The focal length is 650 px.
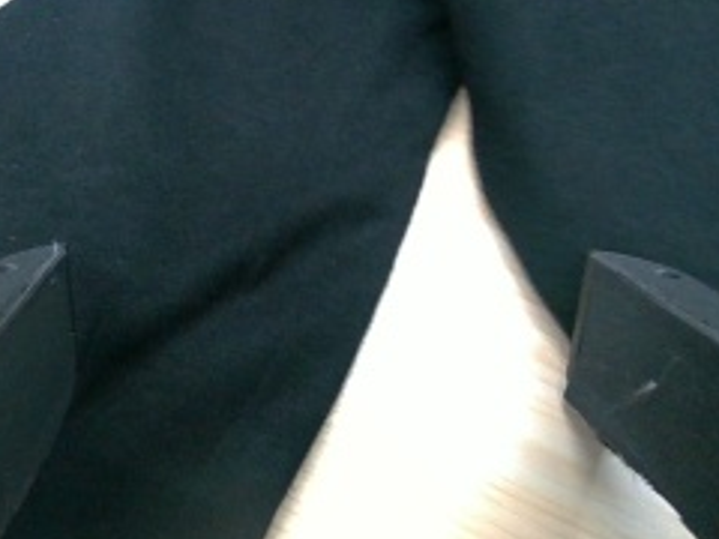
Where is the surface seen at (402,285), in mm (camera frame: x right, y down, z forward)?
(7, 3, 110)

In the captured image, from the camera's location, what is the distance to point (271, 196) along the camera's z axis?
11.0 cm

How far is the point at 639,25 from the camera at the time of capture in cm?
14.0

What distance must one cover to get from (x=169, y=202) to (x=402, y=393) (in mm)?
51

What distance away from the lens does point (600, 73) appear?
13.1cm

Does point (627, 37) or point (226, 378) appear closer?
point (226, 378)

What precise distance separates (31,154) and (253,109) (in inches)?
1.63

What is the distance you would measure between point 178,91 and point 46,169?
0.029 m

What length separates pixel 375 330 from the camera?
104 mm

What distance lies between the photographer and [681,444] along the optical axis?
81mm

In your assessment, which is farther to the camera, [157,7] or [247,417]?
[157,7]

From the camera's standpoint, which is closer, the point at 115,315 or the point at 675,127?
the point at 115,315

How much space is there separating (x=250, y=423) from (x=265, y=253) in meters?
0.027

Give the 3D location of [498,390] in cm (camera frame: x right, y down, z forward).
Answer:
(2.4, 2.1, 11.9)

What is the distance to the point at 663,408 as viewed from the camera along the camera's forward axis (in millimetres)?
84

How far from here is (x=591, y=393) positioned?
0.314 feet

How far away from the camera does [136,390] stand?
0.304 feet

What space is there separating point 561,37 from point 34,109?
104 mm

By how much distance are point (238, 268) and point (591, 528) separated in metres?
0.073

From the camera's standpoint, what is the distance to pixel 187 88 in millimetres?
120

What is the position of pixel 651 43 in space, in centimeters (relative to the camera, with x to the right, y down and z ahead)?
(5.8, -4.5, 13.8)
